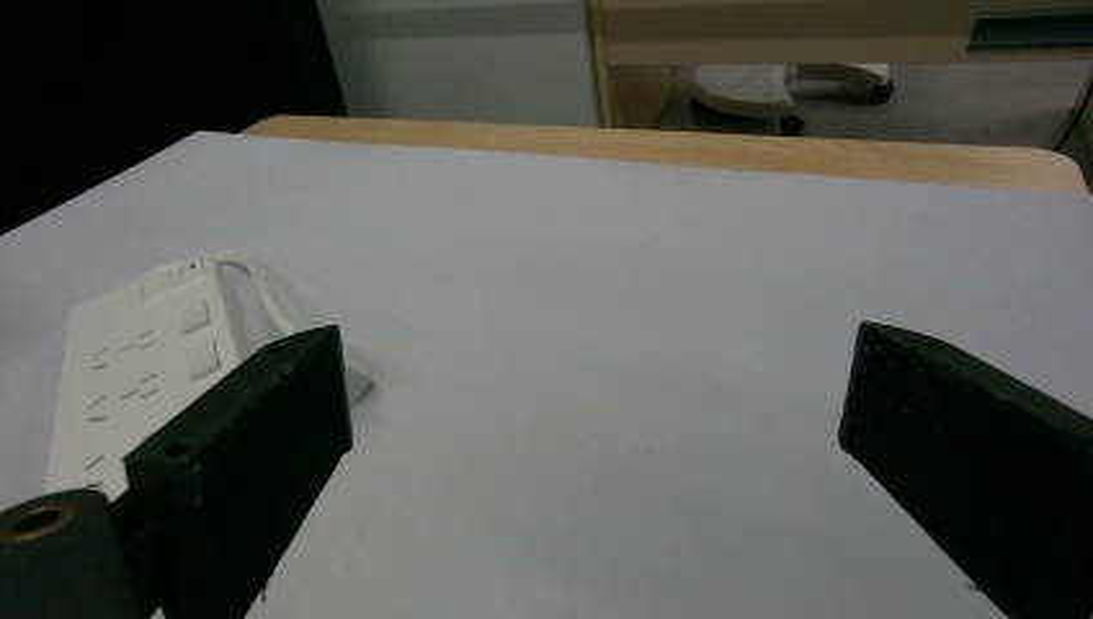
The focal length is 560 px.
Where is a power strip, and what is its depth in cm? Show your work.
Pixel: (153, 349)
Edges: (51, 451), (216, 269)
Size in pixels = sqrt((216 - 51)**2 + (451 - 269)**2) = 246 px
Real size ~ 12.9 cm
Depth = focal length * real size / size in pixels = 560 * 12.9 / 246 = 29.4 cm
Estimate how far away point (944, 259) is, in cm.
28.6
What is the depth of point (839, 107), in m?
1.757
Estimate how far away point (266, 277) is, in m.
0.377
